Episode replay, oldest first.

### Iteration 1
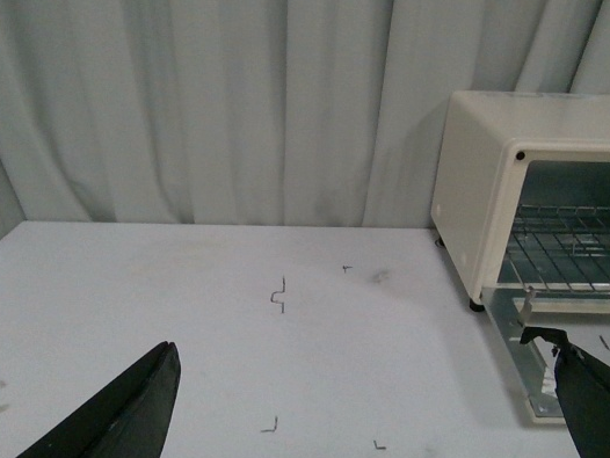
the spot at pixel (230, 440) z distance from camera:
36.0 cm
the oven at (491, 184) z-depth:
42.8 cm
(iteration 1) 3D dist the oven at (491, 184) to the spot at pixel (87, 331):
42.6 cm

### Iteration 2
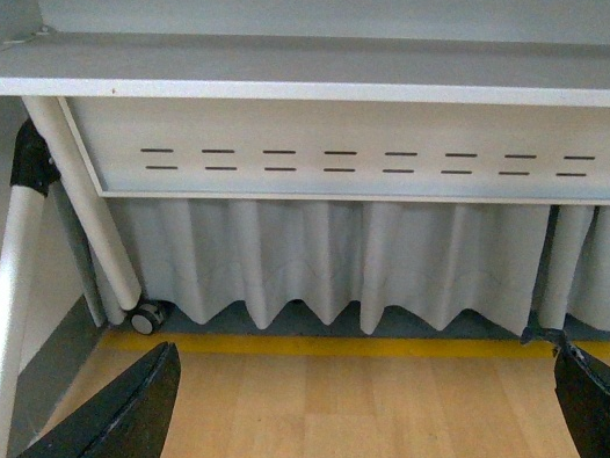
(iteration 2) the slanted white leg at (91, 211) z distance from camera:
71.9 cm
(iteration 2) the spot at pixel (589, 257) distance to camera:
80.6 cm
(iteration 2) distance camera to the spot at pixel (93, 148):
66.1 cm
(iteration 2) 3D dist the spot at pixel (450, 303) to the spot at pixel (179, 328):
52.6 cm
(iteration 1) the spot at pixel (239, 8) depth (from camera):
52.4 cm
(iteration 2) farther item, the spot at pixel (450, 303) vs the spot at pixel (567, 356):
the spot at pixel (450, 303)
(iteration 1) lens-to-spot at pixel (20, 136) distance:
59.6 cm
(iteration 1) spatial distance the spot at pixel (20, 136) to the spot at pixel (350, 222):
44.4 cm
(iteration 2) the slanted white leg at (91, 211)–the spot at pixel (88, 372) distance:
29.7 cm
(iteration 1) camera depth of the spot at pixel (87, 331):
47.5 cm
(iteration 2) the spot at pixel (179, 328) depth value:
89.1 cm
